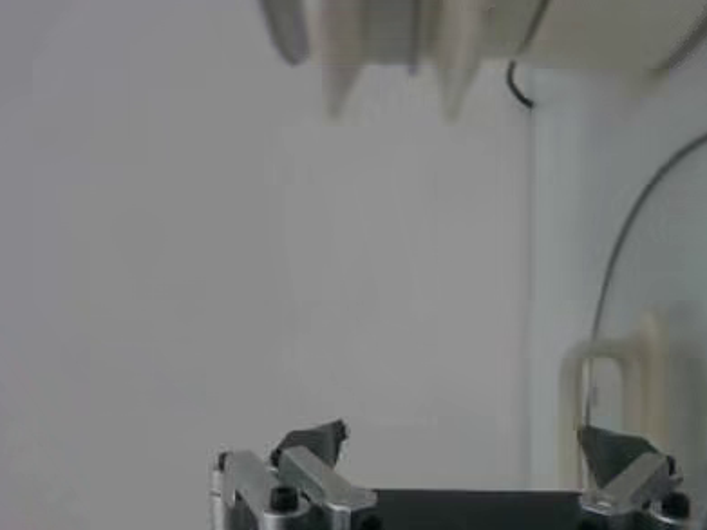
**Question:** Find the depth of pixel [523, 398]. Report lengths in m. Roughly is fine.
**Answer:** Somewhere near 0.58 metres.

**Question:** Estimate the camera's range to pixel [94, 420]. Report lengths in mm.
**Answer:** Roughly 604 millimetres from the viewpoint.

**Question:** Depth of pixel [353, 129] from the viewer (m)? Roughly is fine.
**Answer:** I'd estimate 0.63 metres.

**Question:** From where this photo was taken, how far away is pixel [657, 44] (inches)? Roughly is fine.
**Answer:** Depth: 11 inches.

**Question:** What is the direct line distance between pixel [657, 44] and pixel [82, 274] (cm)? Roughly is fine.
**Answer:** I get 55 centimetres.

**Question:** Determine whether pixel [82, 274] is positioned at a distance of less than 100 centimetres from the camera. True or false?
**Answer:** True

